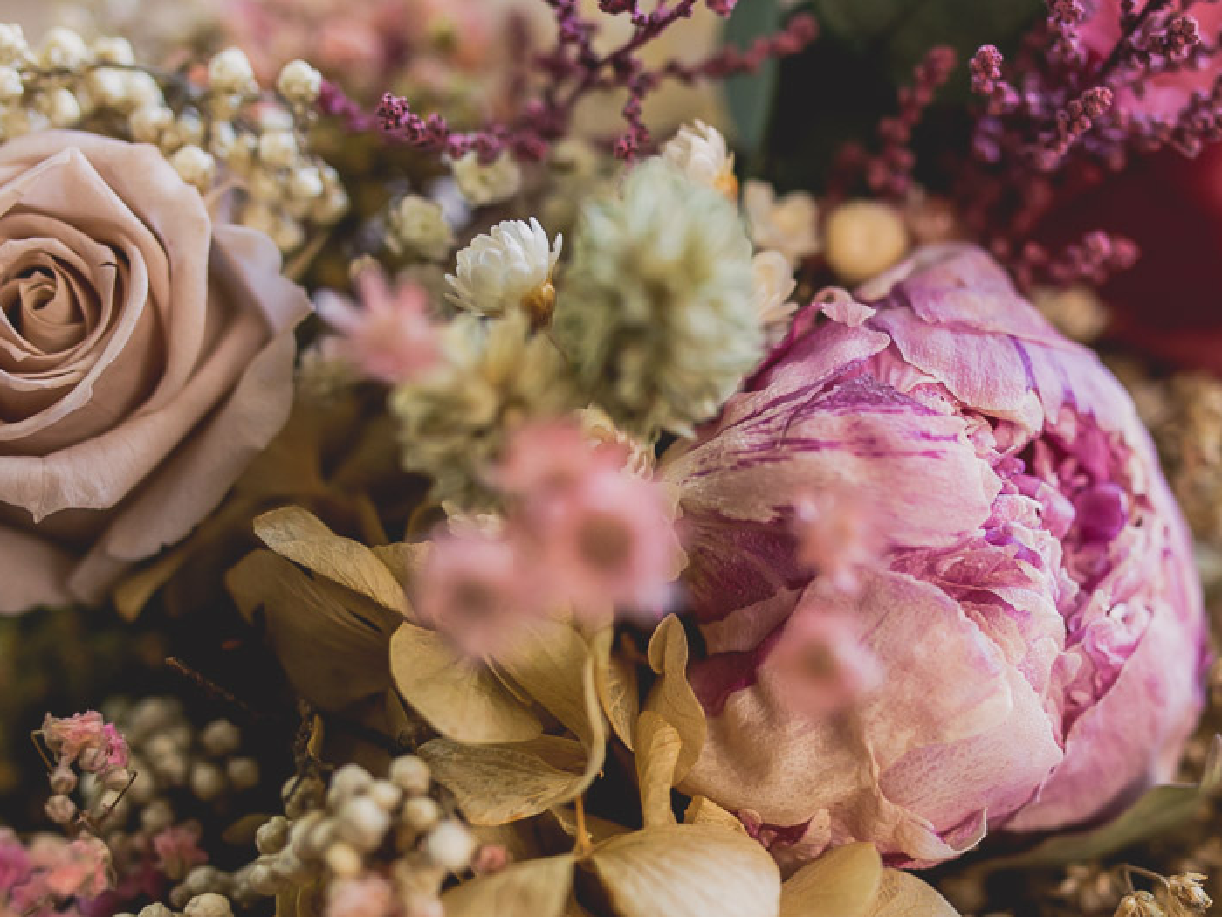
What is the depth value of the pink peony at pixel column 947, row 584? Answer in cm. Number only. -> 19.7
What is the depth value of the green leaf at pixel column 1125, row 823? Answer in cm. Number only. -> 22.0
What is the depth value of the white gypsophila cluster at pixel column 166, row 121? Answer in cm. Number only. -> 22.2
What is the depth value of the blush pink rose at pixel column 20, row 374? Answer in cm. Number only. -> 20.7
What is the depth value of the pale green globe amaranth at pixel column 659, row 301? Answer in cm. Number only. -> 17.3
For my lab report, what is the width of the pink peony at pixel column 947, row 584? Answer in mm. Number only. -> 56
